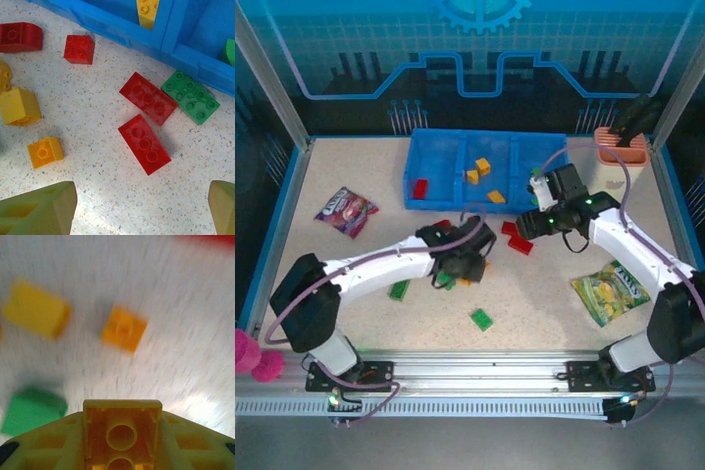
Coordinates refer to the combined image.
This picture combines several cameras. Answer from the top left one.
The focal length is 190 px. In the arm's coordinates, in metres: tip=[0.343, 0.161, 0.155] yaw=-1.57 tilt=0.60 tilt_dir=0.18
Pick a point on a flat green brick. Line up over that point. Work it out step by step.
Flat green brick: pixel (190, 96)
Spot straight below the gripper: (154, 164)
Gap right in the image: about 0.042 m
Gap up in the image: about 0.076 m
Image right, in the arm's axes = (cos(yaw), sin(yaw)) = (cos(-1.57), sin(-1.57)) = (0.001, -1.000)
Image up, in the arm's axes = (-sin(yaw), cos(yaw)) = (1.000, 0.001)
Move = gap right * image right + gap up * image up = 0.042 * (0.001, -1.000) + 0.076 * (1.000, 0.001) = (0.076, -0.042) m
Target = tip + move = (0.343, 0.161) + (0.076, -0.042) = (0.419, 0.119) m
Length of the move = sqrt(0.076^2 + (-0.042)^2) = 0.087 m
Already lined up (within 0.02 m)? 0.087 >= 0.02, so no
